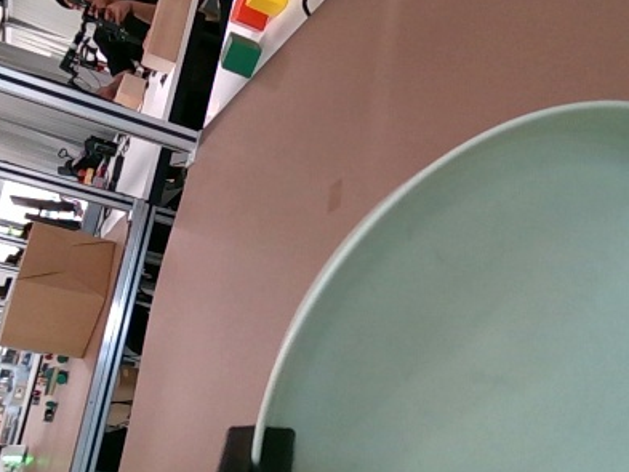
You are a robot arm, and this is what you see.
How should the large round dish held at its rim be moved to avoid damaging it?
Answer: Slowly, with a firm grip
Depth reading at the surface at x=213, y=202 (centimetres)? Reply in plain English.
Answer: The camera sees the surface at x=213, y=202 at a depth of 94.8 cm.
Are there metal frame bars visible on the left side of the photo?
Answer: Yes, there are silver metal bars on the left.
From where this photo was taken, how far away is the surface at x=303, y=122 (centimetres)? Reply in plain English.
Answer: From where the picture was taken, the surface at x=303, y=122 is about 68.6 cm away.
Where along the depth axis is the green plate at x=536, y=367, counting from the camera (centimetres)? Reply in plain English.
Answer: The camera sees the green plate at x=536, y=367 at a depth of 17.5 cm.
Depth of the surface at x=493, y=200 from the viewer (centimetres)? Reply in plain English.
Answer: The camera is separated from the surface at x=493, y=200 by 15.4 cm.
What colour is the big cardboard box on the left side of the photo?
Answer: Brown
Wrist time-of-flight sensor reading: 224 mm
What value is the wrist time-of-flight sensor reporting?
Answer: 224 mm
